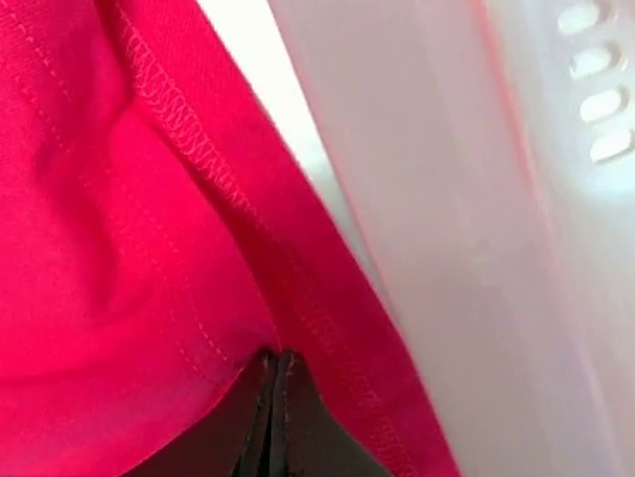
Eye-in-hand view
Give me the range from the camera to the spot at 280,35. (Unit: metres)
About 0.141 m

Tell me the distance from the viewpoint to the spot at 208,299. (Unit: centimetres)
About 14.7 cm

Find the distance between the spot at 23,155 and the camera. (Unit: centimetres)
About 14.0 cm

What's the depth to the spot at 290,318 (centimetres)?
About 14.7 cm

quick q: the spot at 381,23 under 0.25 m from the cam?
Yes

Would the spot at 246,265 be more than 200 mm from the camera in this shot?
No

